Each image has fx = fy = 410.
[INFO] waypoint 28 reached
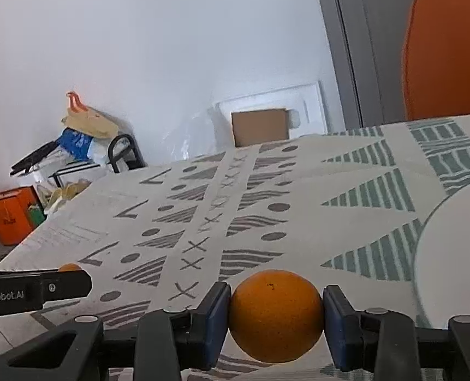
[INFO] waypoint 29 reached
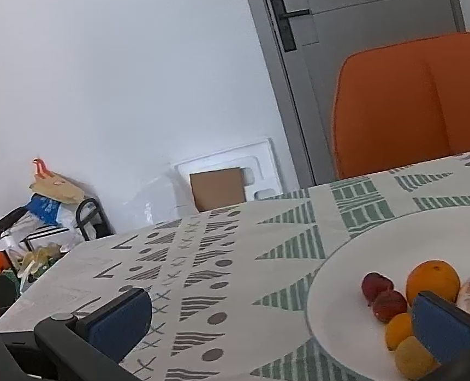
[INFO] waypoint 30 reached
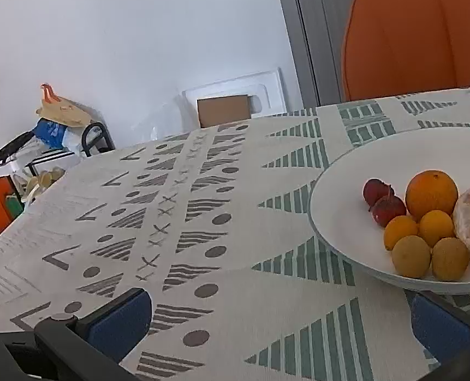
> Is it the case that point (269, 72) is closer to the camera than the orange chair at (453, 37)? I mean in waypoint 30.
no
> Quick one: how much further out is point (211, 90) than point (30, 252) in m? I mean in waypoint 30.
Along the optical axis, point (211, 90) lies beyond point (30, 252) by 1.415 m.
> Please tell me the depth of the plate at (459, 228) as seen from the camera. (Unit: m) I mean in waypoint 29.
The plate at (459, 228) lies at roughly 0.312 m from the camera.
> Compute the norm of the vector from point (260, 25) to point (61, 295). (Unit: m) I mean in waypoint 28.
The 3D distance between point (260, 25) and point (61, 295) comes to 1.575 m.
